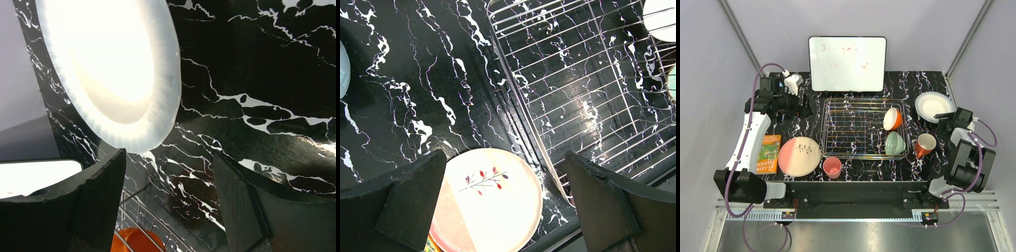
1. Estimate the distance from the fingertips to the white plate at pixel [110, 73]. [centimeters] Roughly is fine.
13cm
